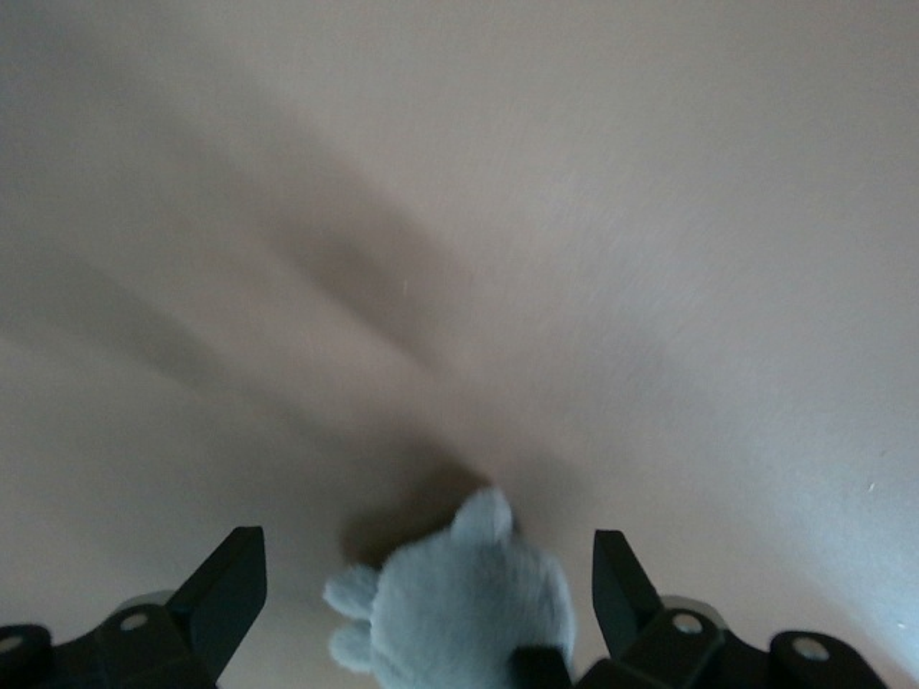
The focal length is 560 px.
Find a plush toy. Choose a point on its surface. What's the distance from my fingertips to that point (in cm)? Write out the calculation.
Where the fingertips would meet: pixel (429, 561), depth ~ 16.4 cm
Plush toy: pixel (460, 603), depth ~ 19.8 cm
Ahead = object depth - fingertip depth = 19.8 - 16.4 = 3.4 cm
Right of the fingertips ~ 0.9 cm
Down from the fingertips ~ 2.8 cm
Total distance = sqrt(ahead**2 + right**2 + down**2) = sqrt(3.4**2 + 0.9**2 + 2.8**2) = 4.5 cm
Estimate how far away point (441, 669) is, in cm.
19.2
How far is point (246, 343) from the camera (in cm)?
20.2
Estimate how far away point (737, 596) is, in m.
0.304
